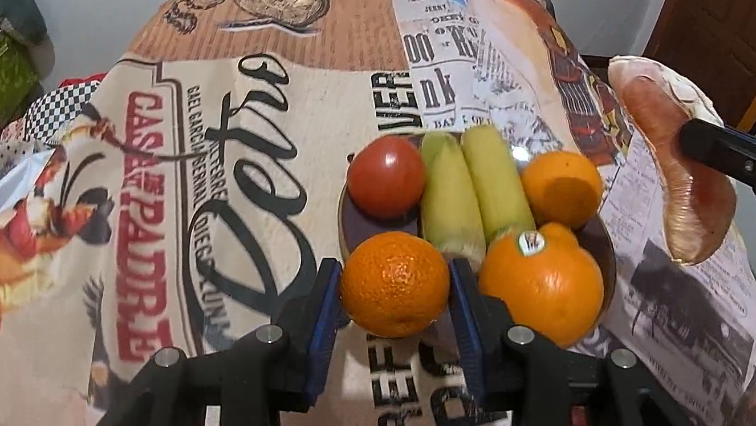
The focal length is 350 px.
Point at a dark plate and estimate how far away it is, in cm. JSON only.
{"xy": [606, 251], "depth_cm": 21.4}
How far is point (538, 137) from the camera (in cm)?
31.1
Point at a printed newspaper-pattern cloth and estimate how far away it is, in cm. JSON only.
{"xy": [226, 153], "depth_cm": 23.8}
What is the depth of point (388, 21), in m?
0.418
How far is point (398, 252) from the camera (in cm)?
10.6
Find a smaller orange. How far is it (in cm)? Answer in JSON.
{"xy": [563, 186], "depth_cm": 21.6}
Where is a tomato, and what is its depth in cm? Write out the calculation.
Pixel: (386, 176)
Endpoints: (354, 204), (420, 154)
Apparent size = √((420 - 354)² + (204 - 154)²) = 83 px
Physical size ≈ 4.9 cm
Depth = focal length × physical size / apparent size = 350 × 4.9 / 83 = 20.7 cm
